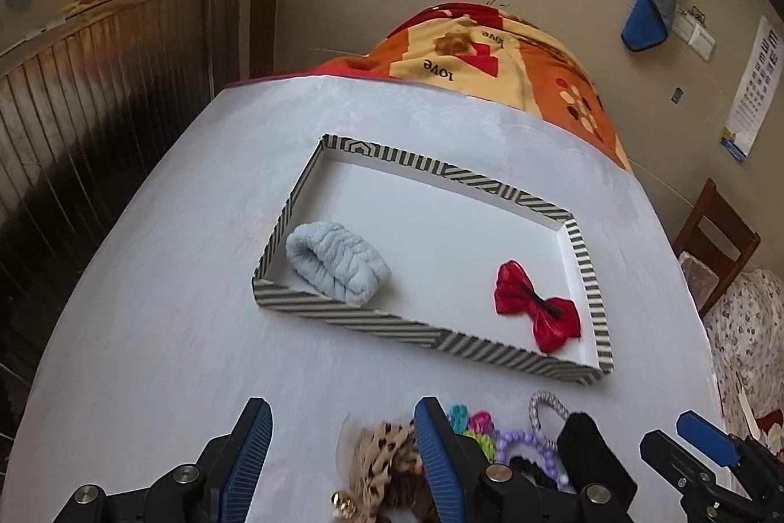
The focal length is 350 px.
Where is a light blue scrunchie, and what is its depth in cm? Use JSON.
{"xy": [339, 266], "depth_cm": 27.0}
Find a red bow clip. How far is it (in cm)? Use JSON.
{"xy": [536, 306], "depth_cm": 30.3}
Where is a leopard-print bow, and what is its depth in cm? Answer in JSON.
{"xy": [367, 481], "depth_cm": 20.5}
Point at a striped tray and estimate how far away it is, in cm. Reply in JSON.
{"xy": [402, 326], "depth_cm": 25.8}
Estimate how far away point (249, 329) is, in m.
0.267
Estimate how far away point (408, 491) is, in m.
0.205
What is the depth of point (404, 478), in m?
0.208
